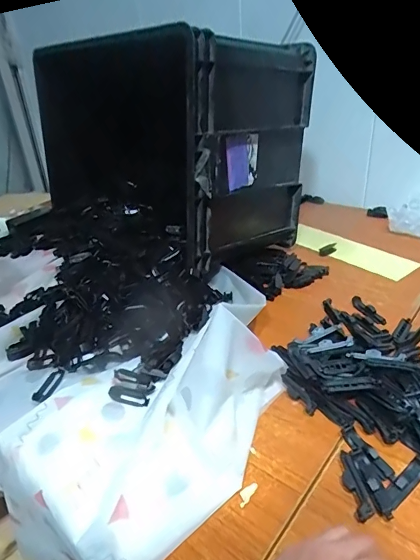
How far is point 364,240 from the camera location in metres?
0.968

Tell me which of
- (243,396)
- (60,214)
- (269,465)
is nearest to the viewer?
(269,465)

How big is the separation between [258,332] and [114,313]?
0.253m

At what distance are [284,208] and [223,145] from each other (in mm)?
239

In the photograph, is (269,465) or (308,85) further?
(308,85)

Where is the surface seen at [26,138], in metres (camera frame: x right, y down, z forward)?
(-0.748, -0.573, 1.677)

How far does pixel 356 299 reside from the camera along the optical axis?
73.6 centimetres

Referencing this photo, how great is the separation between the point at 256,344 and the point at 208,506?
186 millimetres

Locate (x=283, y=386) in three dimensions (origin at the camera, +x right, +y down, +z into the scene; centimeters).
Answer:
(10.4, 15.1, 58.6)

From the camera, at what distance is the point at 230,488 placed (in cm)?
44.4

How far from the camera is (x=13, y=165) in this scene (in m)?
1.940

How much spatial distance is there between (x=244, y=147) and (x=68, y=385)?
488 mm

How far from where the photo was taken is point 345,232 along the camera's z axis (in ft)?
3.337

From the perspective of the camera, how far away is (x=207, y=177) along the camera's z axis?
672 mm

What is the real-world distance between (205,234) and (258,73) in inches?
12.57

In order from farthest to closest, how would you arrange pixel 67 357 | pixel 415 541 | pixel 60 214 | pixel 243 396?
1. pixel 60 214
2. pixel 67 357
3. pixel 243 396
4. pixel 415 541

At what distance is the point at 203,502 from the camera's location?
1.433 feet

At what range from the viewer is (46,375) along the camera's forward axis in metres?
0.600

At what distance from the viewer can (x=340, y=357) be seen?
1.939 feet

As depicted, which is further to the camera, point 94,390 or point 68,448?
point 94,390

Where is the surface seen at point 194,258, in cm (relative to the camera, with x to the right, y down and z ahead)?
(-2.7, -3.8, 73.0)

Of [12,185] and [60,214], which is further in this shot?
[12,185]

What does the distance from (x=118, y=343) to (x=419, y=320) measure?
499 mm
